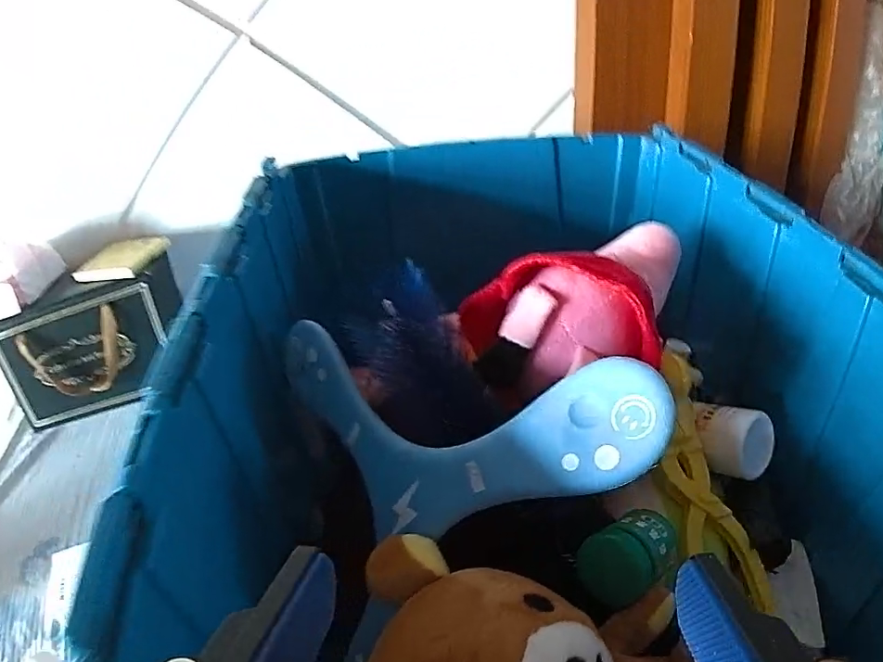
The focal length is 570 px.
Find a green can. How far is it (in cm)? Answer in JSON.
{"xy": [628, 556], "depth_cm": 27.6}
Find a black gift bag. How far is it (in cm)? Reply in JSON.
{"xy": [81, 348], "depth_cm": 59.6}
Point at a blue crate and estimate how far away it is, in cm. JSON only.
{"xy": [855, 375], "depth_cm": 30.8}
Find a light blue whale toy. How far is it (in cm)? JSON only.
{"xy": [503, 431], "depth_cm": 26.6}
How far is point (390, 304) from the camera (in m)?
0.332
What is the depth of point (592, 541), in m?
0.287
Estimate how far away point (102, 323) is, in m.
0.589
